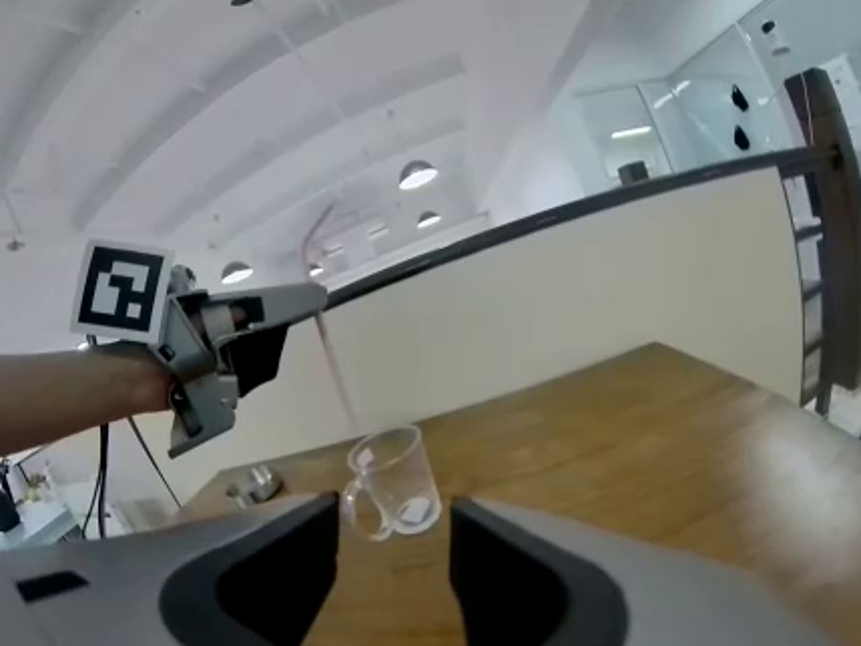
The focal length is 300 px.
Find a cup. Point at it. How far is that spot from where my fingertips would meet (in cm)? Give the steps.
Where the fingertips would meet: at (375, 486), depth ≈ 10.7 cm
Cup: at (394, 484), depth ≈ 28.2 cm
Forward = object depth - fingertip depth = 28.2 - 10.7 = 17.5 cm
Right of the fingertips ≈ 0.7 cm
Down from the fingertips ≈ 8.5 cm
Distance = sqrt(forward^2 + right^2 + down^2) = sqrt(17.5^2 + 0.7^2 + 8.5^2) = 19.5 cm
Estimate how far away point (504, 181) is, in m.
4.170
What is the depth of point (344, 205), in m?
5.004
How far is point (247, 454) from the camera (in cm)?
66.4
